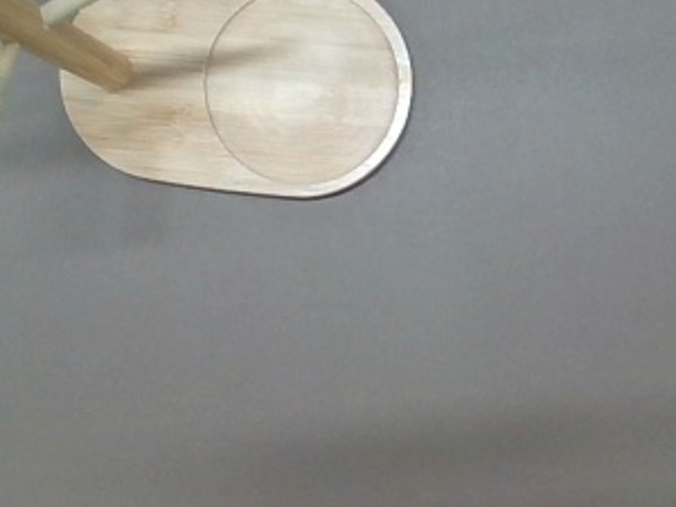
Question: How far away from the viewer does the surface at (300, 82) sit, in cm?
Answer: about 54.6 cm

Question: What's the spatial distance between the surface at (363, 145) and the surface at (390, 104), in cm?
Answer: about 2.9 cm

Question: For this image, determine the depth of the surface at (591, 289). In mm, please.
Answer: about 534 mm

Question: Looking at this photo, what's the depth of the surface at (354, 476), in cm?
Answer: about 55.3 cm

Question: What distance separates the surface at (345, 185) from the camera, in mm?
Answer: about 543 mm

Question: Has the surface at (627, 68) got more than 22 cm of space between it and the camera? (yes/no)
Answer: yes

